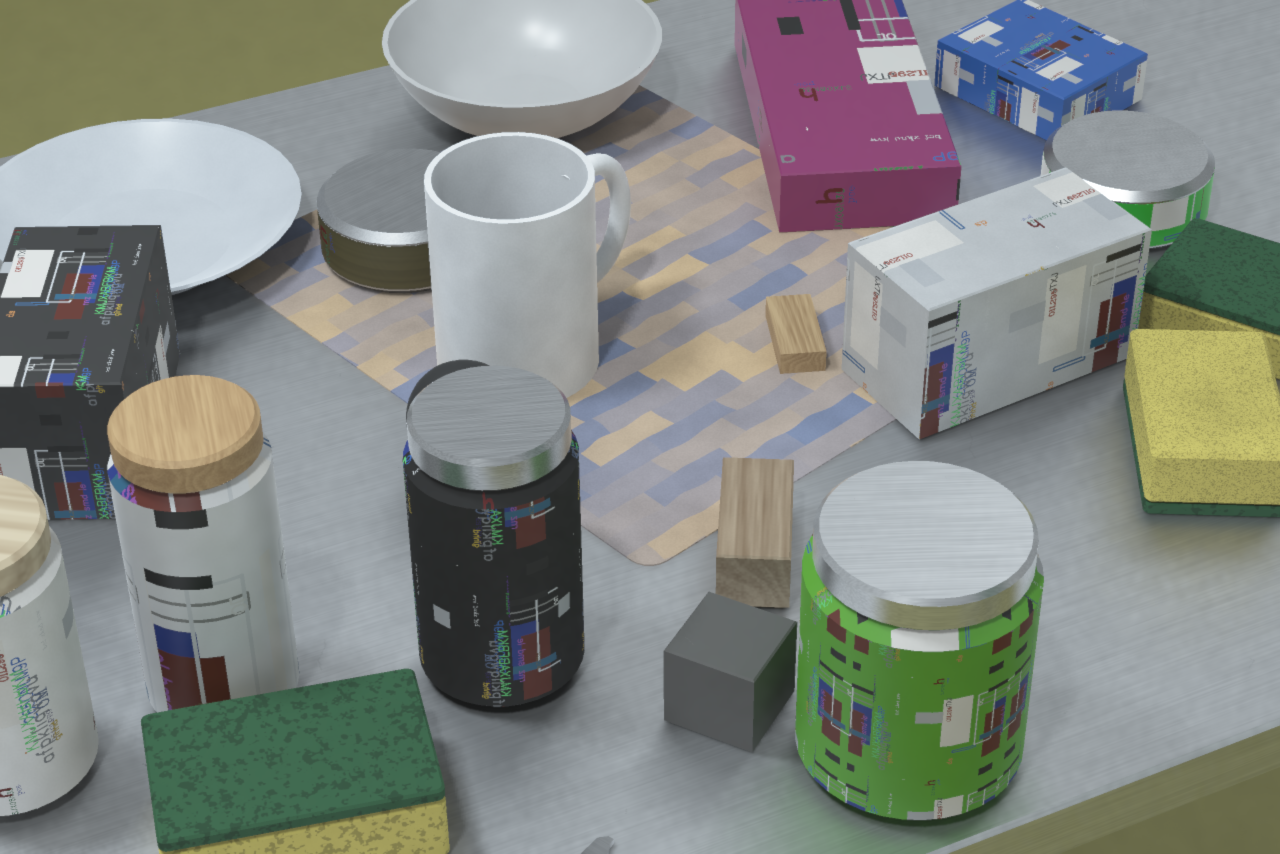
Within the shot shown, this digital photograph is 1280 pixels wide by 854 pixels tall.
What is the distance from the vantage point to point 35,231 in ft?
3.695

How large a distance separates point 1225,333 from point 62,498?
520 millimetres

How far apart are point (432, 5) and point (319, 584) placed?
43.5cm

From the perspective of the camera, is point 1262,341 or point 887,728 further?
point 1262,341

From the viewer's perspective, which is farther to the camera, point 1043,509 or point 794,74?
point 794,74

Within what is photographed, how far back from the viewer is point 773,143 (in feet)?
4.118

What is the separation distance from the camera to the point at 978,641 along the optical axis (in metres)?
0.879

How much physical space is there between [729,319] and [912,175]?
0.413 ft

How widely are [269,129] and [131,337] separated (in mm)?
302

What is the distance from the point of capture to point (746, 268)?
1228 mm

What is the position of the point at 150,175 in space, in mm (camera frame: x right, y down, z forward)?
(-252, -130, 1286)

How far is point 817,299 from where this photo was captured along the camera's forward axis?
1.206 metres

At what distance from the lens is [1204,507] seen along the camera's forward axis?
1.073 m

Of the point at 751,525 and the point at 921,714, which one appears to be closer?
the point at 921,714

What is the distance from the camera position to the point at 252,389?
115.4 centimetres

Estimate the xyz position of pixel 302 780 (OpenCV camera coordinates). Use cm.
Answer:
(-12.3, 12.8, 90.6)

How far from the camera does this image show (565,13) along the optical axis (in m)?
1.381
